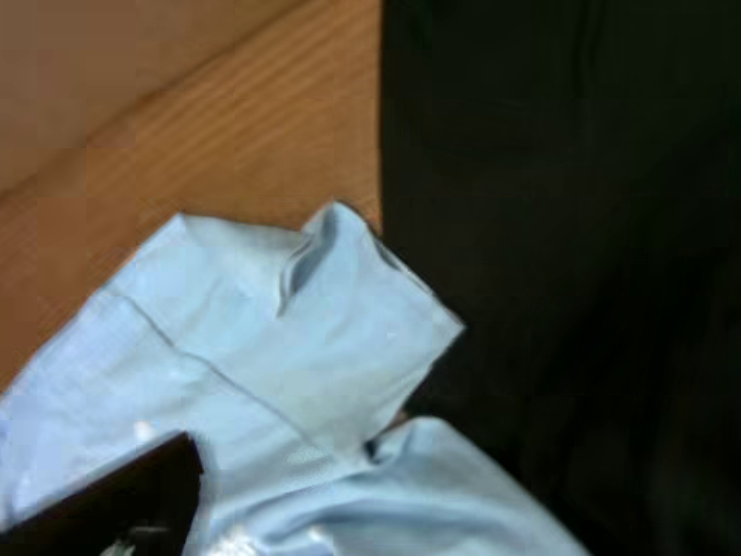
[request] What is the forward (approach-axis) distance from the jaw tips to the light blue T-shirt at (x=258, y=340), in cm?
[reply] 19.4 centimetres forward.
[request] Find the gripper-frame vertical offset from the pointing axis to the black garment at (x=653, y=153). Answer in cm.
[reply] The TCP, moving up or down in the gripper's frame to center on the black garment at (x=653, y=153), needs to go 2.4 centimetres up.
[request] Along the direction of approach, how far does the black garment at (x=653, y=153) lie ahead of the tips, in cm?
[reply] Roughly 17.9 centimetres.
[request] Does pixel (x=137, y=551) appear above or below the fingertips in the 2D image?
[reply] In the 2D image, pixel (x=137, y=551) is below the fingertips.
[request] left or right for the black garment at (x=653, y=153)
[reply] Right, judging by the image.
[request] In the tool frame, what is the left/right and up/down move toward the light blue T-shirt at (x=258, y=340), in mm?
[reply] It's 107 millimetres left and 95 millimetres down in the gripper's frame.
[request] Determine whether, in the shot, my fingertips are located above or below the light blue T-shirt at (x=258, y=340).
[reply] The fingertips appear below the light blue T-shirt at (x=258, y=340) in the shot.
